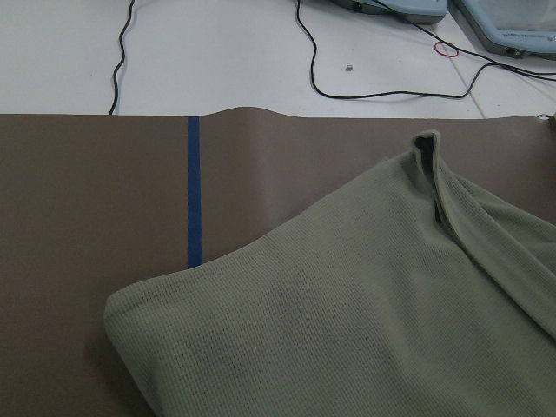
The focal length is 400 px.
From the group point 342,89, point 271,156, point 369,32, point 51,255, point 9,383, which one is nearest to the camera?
point 9,383

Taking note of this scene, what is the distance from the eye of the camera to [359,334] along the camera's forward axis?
0.266 metres

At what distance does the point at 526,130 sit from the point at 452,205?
149mm

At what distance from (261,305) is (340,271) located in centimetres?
6.4

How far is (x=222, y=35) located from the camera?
61.2cm

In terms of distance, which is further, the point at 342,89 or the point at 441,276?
the point at 342,89

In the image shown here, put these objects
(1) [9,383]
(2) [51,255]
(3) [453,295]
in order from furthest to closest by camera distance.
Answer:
(3) [453,295] > (2) [51,255] > (1) [9,383]

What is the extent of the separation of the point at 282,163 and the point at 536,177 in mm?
237

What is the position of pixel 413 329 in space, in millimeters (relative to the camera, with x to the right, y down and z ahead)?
(91, 80, 273)

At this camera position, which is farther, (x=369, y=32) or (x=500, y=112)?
(x=369, y=32)

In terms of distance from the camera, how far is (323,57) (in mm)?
615

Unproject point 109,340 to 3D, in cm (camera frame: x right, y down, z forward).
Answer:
(-10.2, 7.8, 24.5)

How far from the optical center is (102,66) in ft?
1.764

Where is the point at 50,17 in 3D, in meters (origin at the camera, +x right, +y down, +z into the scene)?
(-0.328, -0.279, 0.580)

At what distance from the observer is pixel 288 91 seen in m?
0.559

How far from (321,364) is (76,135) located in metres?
0.261

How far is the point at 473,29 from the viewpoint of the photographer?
71.4cm

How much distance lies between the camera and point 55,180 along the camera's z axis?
304 mm

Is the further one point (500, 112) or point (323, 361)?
point (500, 112)

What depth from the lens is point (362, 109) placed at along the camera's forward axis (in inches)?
22.01

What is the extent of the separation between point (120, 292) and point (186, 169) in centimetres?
12.0

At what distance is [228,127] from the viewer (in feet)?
1.172

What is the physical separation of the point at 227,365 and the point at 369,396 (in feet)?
0.290
